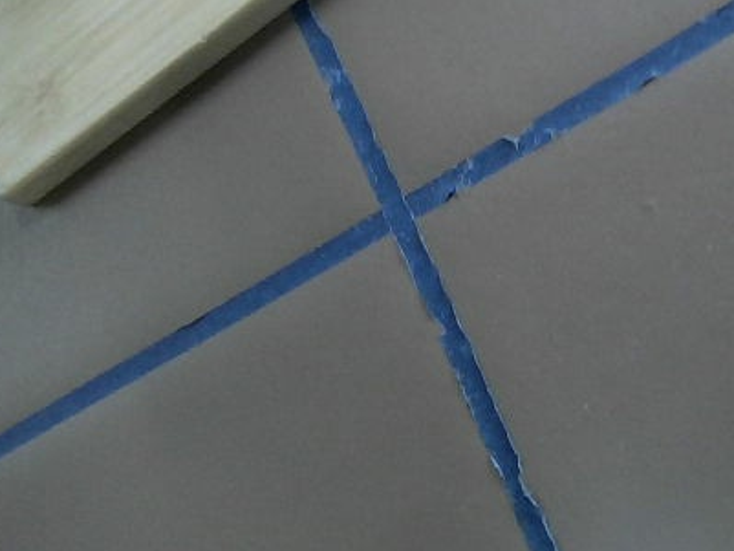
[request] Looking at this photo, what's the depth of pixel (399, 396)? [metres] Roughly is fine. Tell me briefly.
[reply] Pixel (399, 396) sits 0.30 metres from the camera.
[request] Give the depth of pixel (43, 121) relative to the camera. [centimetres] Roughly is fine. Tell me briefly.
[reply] In camera coordinates, pixel (43, 121) has a depth of 37 centimetres.
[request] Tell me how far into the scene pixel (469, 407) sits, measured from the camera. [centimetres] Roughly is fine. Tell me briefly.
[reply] The estimated depth of pixel (469, 407) from the camera is 29 centimetres.
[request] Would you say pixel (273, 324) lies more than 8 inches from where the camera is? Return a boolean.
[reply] true
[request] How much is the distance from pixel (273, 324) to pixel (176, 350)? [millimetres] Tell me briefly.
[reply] Pixel (273, 324) and pixel (176, 350) sit about 46 millimetres from each other.
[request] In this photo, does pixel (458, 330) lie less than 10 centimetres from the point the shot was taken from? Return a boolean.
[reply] false
